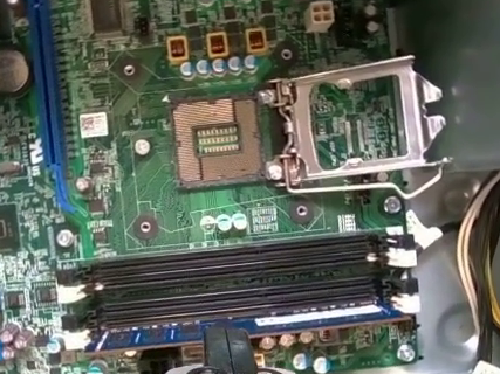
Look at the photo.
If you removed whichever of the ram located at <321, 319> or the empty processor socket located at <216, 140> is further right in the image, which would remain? the empty processor socket
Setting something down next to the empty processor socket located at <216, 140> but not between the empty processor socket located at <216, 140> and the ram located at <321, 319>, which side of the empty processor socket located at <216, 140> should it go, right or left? left
